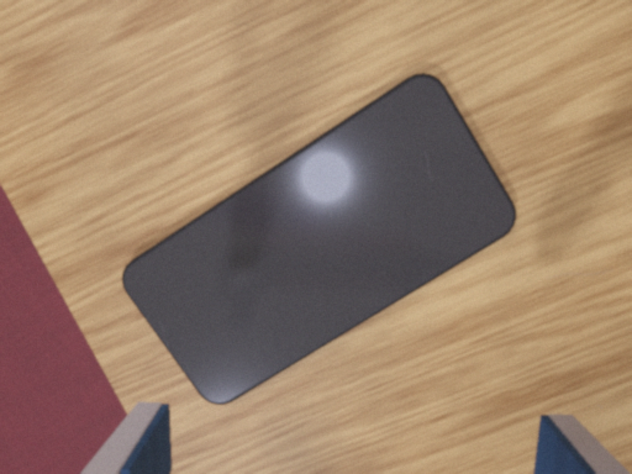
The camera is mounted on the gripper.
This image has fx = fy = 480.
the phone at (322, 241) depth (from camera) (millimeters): 185
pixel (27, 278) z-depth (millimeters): 199
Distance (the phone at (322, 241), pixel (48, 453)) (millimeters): 155
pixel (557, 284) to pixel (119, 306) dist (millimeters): 180
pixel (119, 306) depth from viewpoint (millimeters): 200
